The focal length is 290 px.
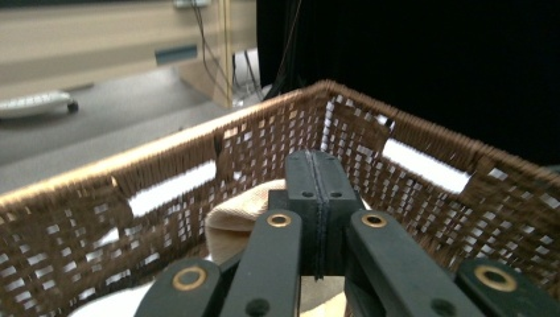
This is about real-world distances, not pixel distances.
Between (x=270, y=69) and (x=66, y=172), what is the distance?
3.606ft

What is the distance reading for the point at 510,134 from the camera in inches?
40.19

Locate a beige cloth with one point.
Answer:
[231,221]

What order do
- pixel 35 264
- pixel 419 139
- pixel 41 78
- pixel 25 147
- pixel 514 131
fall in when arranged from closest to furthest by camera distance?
pixel 35 264 < pixel 419 139 < pixel 514 131 < pixel 41 78 < pixel 25 147

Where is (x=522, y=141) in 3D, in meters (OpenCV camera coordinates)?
(0.856, -0.059, 1.005)

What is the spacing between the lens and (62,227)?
186 millimetres

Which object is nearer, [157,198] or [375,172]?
[157,198]

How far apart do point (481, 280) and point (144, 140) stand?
5.159 feet

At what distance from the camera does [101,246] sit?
0.209 meters

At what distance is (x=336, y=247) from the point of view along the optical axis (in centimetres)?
8.4

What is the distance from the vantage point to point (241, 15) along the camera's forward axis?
150.6 cm

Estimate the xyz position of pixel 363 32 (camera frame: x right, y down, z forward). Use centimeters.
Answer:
(37.7, -57.2, 129.2)

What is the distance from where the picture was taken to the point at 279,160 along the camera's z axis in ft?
1.022

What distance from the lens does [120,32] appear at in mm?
1185

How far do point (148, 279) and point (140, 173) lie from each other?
100mm

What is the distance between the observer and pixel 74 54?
44.16 inches

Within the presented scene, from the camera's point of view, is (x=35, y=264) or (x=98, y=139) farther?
(x=98, y=139)

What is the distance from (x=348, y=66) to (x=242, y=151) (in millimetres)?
1288
